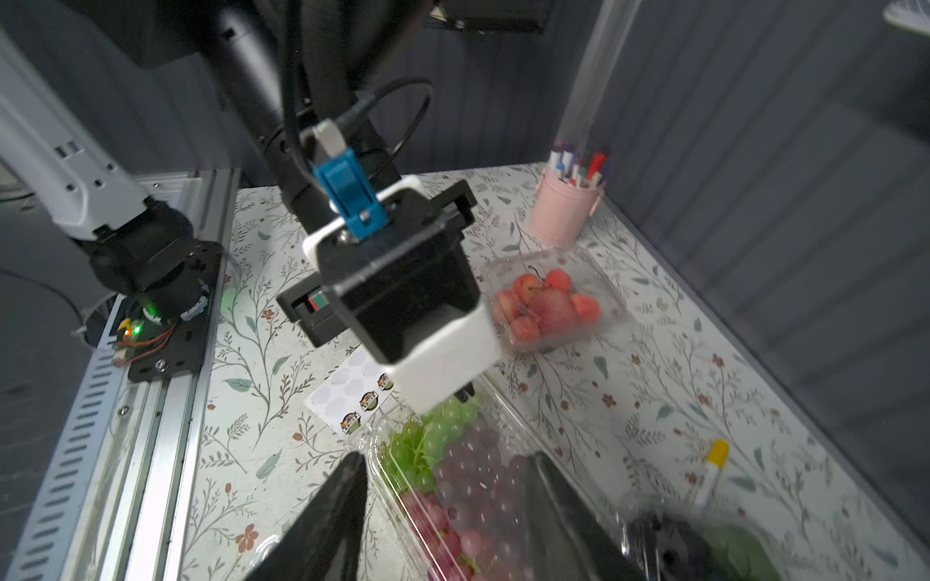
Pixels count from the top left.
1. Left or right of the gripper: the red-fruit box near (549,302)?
right
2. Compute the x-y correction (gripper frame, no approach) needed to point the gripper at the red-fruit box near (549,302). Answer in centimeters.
right 12.7; down 12.4
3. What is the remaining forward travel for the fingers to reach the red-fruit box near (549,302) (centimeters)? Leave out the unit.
31.6
